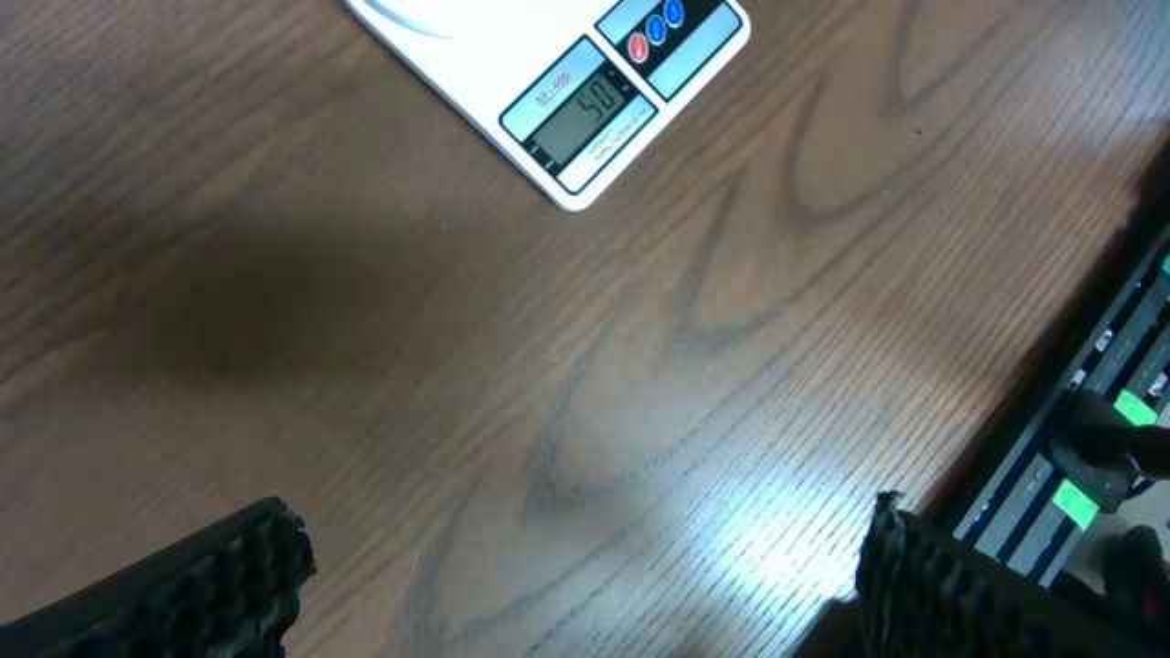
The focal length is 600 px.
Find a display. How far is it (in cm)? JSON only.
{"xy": [595, 103], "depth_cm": 30.8}
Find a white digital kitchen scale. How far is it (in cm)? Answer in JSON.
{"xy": [571, 74], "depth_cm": 30.6}
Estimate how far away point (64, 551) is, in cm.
27.0
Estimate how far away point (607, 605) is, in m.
0.30
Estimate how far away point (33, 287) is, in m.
0.28
